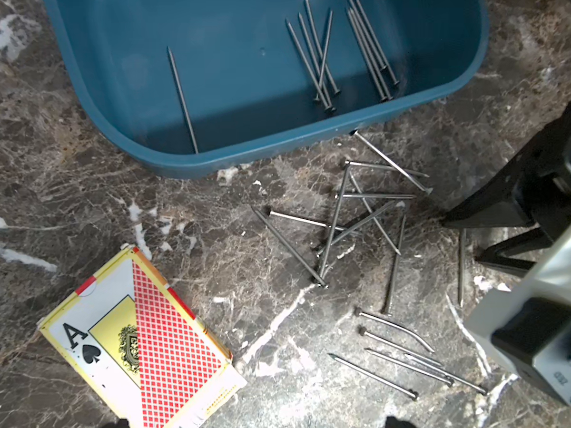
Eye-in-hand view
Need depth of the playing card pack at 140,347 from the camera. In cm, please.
I'd estimate 18.8 cm.

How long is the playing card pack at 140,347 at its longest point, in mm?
Around 103 mm long.

